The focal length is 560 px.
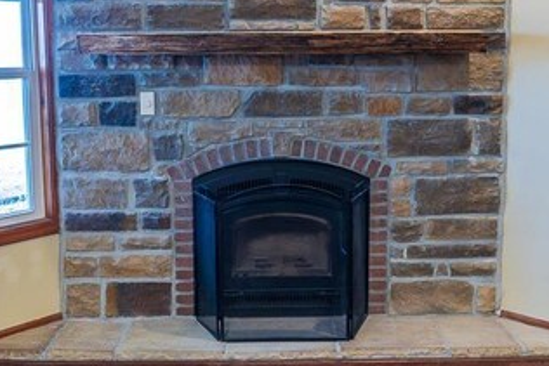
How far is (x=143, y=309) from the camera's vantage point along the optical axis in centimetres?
299

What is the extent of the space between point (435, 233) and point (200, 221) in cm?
120

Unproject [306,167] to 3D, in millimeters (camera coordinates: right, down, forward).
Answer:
(163, -86, 2819)

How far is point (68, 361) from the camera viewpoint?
267 cm

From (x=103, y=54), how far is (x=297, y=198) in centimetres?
118

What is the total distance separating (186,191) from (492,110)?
161 cm

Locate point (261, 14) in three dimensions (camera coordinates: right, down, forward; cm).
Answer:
(-6, -83, 269)

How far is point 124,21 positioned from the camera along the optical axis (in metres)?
2.70

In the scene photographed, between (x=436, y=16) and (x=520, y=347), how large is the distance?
5.31 feet

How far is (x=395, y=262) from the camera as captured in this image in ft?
9.69

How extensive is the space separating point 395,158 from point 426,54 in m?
0.55

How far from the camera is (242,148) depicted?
9.22 ft

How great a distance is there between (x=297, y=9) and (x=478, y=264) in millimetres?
1607

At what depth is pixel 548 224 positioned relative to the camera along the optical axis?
2.80 metres

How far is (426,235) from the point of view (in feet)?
9.59

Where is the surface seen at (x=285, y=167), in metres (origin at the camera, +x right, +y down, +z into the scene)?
(0.06, -0.09, 2.81)

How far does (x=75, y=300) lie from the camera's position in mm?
2978

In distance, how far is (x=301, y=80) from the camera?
2.75m
